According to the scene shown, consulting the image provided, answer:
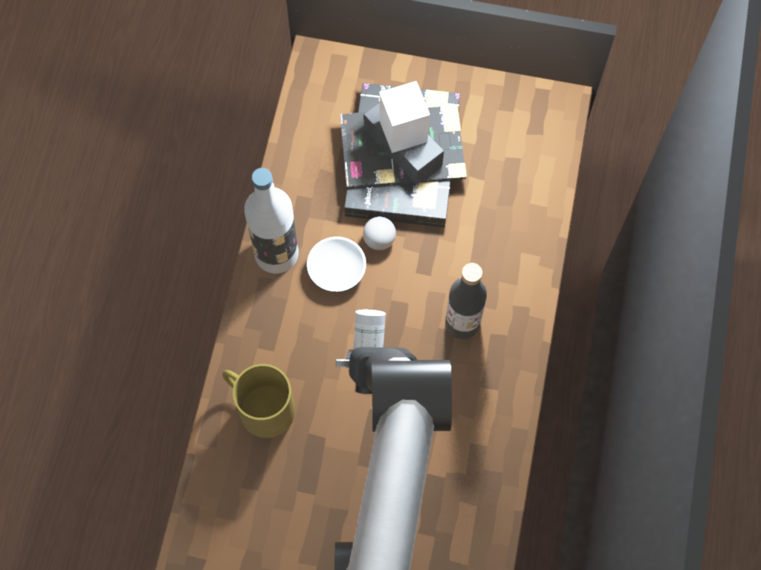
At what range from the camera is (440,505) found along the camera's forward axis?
204.9 cm

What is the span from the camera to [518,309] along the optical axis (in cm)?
217.2

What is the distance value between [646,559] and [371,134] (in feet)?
2.881

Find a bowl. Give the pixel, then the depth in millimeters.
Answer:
[336,263], 2197 millimeters

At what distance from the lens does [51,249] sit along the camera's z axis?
3.157m

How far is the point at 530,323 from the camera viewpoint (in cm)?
216.3

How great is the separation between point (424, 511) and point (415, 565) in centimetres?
8.8

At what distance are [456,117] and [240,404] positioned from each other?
2.084 feet

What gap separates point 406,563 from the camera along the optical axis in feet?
4.833

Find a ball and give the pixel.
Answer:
[379, 233]

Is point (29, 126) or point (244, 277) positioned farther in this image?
point (29, 126)

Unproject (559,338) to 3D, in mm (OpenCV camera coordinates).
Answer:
(432, 128, 3077)

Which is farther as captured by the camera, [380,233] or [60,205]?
[60,205]

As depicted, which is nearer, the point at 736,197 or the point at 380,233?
the point at 736,197

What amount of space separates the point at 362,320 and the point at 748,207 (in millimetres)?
1667

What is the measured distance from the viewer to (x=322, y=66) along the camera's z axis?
234.4 centimetres

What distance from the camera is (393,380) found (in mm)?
1596

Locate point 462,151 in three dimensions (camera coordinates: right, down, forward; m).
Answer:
(0.144, -0.235, 2.228)

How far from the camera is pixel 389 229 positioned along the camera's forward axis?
217.0 cm
